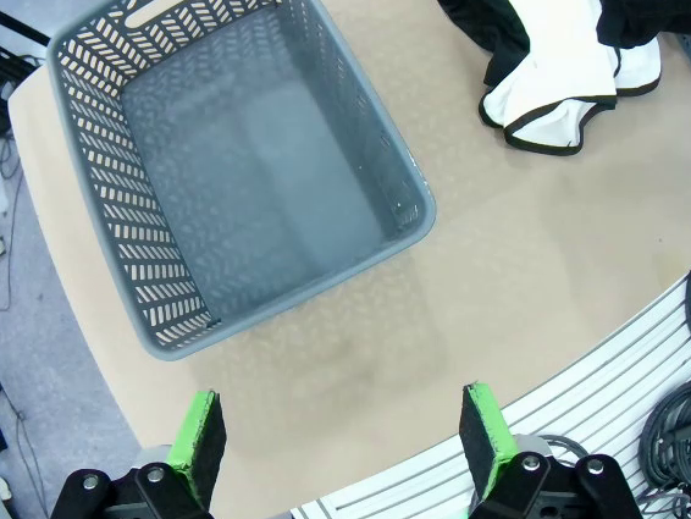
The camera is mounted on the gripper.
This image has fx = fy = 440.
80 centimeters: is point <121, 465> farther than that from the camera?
yes
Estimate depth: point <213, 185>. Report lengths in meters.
I'd estimate 0.408 meters.
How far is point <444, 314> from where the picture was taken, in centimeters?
About 40.3 centimeters.
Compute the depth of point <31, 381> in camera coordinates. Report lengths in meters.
1.315 meters from the camera.
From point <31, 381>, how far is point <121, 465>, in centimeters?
About 47.4 centimeters apart.
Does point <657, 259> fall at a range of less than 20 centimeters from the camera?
no
